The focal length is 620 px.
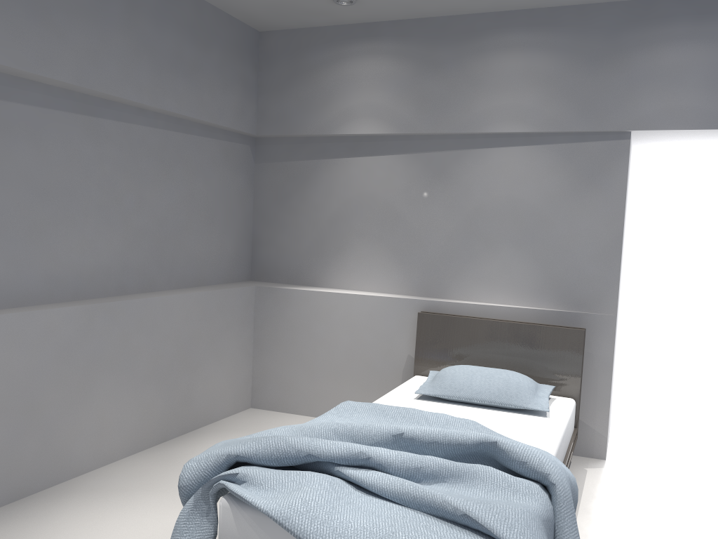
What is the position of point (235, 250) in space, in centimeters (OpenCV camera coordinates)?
(-92, -14, 462)

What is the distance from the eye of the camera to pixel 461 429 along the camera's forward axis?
9.30 ft

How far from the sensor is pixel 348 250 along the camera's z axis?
448cm

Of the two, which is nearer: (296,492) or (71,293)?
(296,492)

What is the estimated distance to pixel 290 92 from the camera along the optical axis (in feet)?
14.7

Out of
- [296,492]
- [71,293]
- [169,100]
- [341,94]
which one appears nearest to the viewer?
[296,492]

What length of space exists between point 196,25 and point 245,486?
2.95 meters

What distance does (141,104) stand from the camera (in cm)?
353

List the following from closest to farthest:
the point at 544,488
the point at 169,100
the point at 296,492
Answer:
the point at 296,492 < the point at 544,488 < the point at 169,100

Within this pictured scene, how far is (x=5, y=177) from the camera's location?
2.92 meters

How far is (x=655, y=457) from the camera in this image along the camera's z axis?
3.93m

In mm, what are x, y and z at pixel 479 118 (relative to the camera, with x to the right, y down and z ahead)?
(771, -969, 3988)

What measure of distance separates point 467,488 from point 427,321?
1876mm

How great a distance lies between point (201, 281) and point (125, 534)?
1.93 meters

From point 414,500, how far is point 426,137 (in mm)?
2727

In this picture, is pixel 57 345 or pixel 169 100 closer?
pixel 57 345

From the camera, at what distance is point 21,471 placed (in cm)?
296

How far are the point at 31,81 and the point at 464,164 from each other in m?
2.54

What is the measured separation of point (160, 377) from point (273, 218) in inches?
60.5

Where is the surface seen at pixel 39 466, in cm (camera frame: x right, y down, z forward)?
(-156, 96, 304)

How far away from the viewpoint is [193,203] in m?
4.16

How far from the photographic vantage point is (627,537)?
286 cm

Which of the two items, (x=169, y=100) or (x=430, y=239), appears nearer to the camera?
(x=169, y=100)
